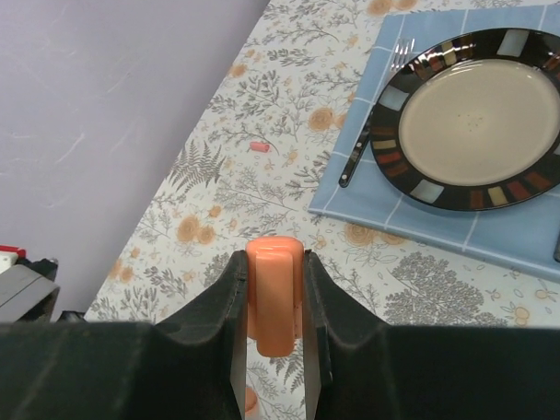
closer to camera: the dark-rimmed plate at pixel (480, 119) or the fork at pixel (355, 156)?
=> dark-rimmed plate
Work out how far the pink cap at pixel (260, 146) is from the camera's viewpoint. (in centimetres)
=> 55
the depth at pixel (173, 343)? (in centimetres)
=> 4
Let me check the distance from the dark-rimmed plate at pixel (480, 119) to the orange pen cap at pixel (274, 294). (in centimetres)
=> 37
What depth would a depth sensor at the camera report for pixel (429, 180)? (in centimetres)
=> 39
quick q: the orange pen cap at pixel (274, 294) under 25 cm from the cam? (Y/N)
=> Y
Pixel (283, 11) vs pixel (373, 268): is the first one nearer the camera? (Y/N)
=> N
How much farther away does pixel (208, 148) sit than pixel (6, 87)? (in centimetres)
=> 15
